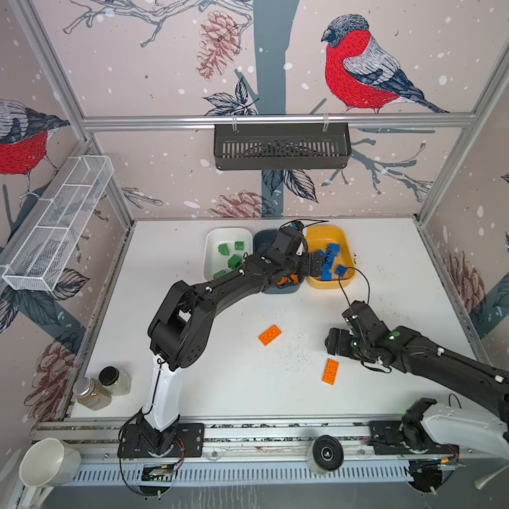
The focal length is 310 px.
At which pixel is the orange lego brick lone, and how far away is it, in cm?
(331, 367), 85.6 cm
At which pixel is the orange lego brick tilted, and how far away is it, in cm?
(272, 333), 92.0 cm
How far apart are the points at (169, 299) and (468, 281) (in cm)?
95.5
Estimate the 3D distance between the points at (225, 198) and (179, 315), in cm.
70.6
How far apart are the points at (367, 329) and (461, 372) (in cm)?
19.7
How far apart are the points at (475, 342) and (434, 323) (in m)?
0.140
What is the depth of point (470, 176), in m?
0.983
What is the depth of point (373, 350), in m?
0.650
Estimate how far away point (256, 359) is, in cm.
88.3
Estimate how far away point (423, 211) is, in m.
1.225
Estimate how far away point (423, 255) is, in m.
1.120
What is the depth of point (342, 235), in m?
1.100
